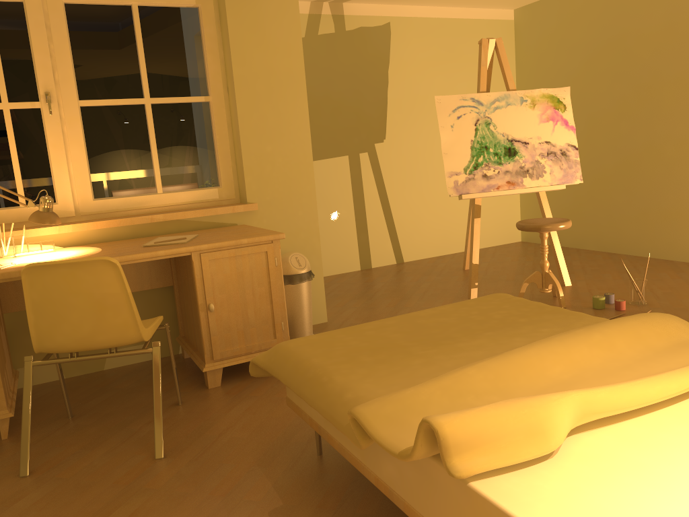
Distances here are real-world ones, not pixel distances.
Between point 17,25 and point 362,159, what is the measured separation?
306 cm

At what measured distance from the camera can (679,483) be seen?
1186 millimetres

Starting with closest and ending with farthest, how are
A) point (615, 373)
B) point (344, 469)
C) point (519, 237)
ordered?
point (615, 373), point (344, 469), point (519, 237)

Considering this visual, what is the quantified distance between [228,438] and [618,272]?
11.5 feet

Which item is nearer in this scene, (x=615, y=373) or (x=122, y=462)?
(x=615, y=373)

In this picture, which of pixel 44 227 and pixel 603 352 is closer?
pixel 603 352

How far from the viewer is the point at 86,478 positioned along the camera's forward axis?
2175 millimetres

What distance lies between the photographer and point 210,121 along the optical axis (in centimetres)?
363

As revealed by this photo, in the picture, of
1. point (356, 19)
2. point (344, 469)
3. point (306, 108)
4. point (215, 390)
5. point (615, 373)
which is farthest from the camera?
point (356, 19)

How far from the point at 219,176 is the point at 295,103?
2.14 ft

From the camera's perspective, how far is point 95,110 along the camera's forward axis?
3339 mm

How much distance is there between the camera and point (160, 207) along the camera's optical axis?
3.55 meters

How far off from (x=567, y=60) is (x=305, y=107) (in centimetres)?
313

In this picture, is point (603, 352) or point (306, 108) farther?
point (306, 108)

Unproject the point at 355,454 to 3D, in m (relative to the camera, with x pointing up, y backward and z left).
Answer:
(-0.57, -1.75, -0.03)

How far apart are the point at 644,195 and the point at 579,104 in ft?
3.52

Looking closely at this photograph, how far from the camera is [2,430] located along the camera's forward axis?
8.40 ft

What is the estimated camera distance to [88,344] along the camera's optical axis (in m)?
2.32

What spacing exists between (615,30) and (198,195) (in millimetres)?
3859

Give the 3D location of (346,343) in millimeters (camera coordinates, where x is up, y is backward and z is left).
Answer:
(-302, -2118, -6)

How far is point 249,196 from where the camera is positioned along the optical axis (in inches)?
143

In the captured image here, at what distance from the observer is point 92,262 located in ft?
7.26

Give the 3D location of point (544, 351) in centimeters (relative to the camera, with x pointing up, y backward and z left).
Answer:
(-27, -170, -57)
